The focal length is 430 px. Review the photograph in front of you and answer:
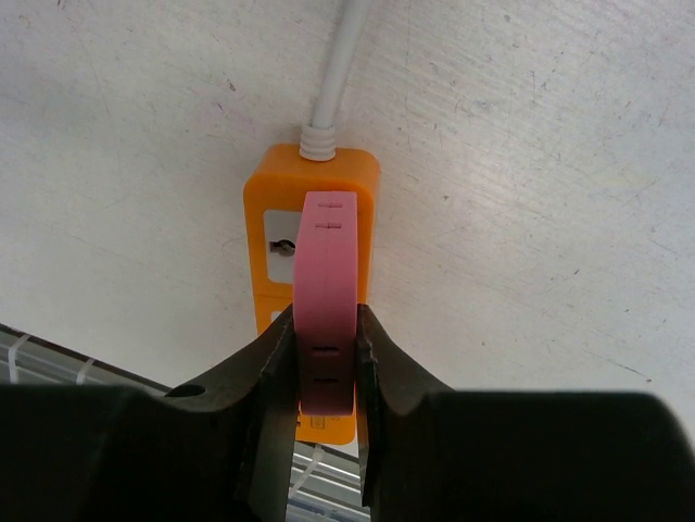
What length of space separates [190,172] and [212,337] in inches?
4.02

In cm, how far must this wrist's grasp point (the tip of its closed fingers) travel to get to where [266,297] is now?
4.4

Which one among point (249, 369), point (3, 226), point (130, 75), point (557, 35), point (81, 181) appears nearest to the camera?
point (249, 369)

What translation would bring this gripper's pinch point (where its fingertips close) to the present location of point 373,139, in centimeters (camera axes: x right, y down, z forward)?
(1.6, -6.8, 2.1)

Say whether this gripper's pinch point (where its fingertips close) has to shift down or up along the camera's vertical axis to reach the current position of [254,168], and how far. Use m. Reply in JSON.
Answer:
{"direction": "up", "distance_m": 0.059}

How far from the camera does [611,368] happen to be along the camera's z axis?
22.2 cm

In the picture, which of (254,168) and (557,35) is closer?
(557,35)

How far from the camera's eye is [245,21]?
0.151 metres

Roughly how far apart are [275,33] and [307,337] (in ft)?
0.366

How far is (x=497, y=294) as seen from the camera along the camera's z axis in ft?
0.672

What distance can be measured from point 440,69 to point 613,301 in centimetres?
13.5

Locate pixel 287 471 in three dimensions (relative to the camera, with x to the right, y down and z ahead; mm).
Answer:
(-13, 45, 94)

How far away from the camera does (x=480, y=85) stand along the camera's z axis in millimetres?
154

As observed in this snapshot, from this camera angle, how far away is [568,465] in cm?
3.1

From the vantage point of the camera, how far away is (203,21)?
0.503 ft

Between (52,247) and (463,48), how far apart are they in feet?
0.727

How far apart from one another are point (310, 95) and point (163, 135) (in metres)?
0.067

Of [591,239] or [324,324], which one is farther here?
[591,239]

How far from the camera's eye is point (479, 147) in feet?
0.546

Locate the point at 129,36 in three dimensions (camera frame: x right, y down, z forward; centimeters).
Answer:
(-8.3, -8.7, 15.9)

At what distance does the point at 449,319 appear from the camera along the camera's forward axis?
21.7 cm

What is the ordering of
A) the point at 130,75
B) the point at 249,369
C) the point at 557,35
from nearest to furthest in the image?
the point at 249,369 → the point at 557,35 → the point at 130,75

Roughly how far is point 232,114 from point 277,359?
117 millimetres

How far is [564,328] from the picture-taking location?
212mm

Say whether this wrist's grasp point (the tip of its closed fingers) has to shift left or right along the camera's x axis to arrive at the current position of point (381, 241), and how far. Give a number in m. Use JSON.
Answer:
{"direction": "right", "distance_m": 0.022}

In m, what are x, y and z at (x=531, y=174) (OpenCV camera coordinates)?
(0.074, -0.037, 0.170)

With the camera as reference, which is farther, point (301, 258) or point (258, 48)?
point (258, 48)
